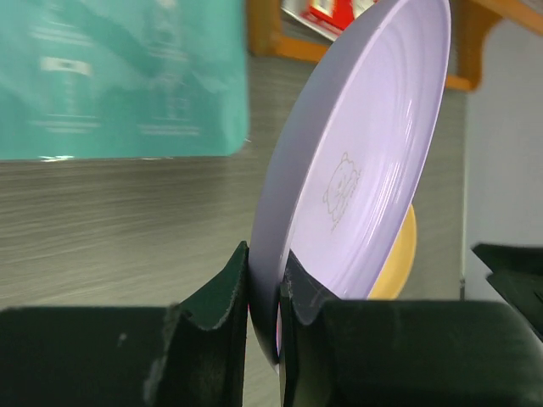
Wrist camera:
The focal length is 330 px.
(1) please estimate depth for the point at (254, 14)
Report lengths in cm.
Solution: The point at (254, 14) sits about 34.0 cm away.
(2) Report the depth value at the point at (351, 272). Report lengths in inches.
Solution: It's 9.2 in away.
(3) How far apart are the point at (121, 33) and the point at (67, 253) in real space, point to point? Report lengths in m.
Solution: Just about 0.189 m.
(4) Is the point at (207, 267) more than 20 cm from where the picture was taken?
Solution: yes
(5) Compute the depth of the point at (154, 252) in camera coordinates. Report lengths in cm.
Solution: 31.2 cm from the camera.
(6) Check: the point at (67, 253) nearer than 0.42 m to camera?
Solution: yes
